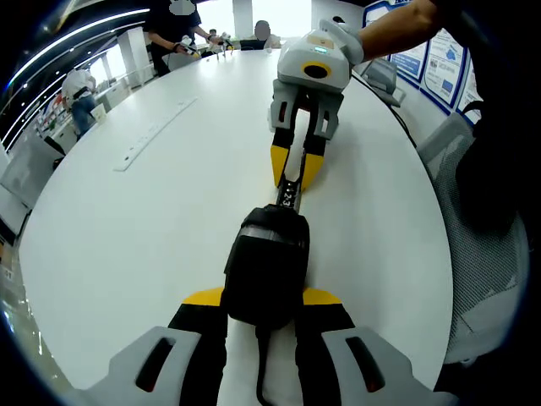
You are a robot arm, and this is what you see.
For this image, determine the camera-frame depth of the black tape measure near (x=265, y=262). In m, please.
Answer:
Depth: 0.082 meters.
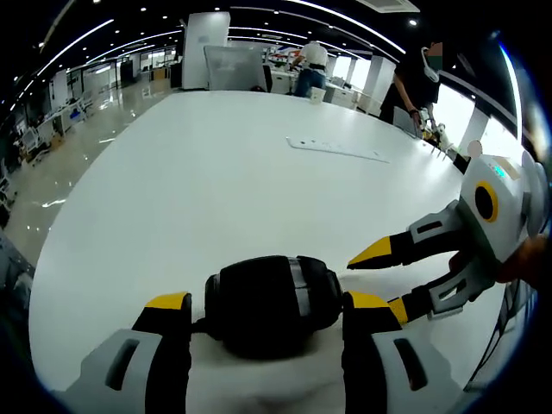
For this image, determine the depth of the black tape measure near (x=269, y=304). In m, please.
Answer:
Depth: 0.072 meters.
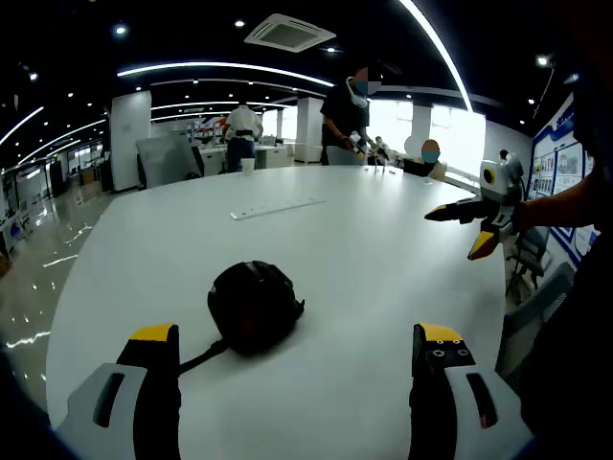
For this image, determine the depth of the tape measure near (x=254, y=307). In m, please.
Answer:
Depth: 0.161 meters.
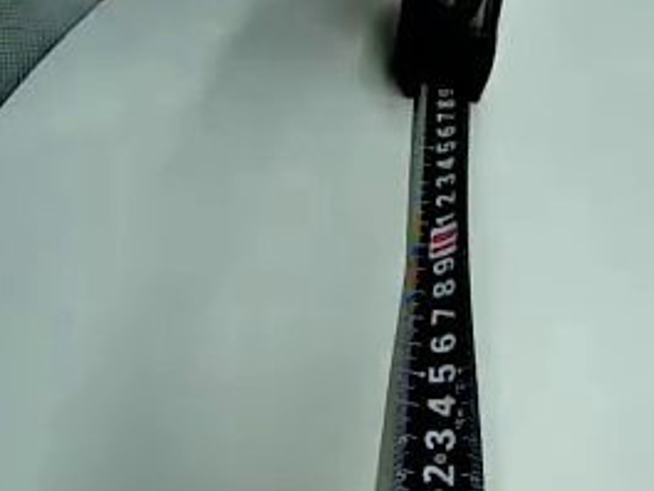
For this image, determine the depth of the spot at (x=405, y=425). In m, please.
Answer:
Depth: 0.137 meters.
